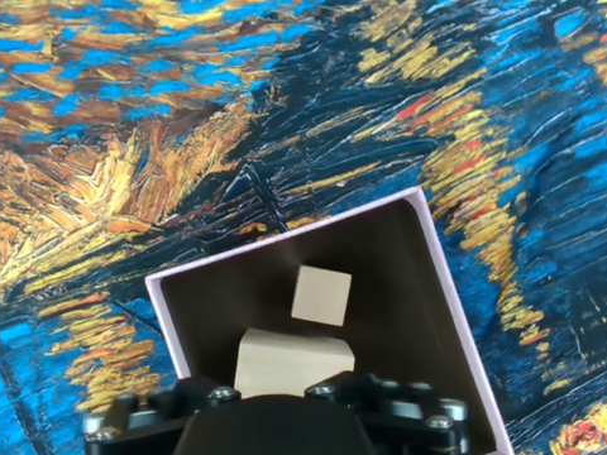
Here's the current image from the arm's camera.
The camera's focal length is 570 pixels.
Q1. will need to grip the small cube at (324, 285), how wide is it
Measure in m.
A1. ~0.029 m

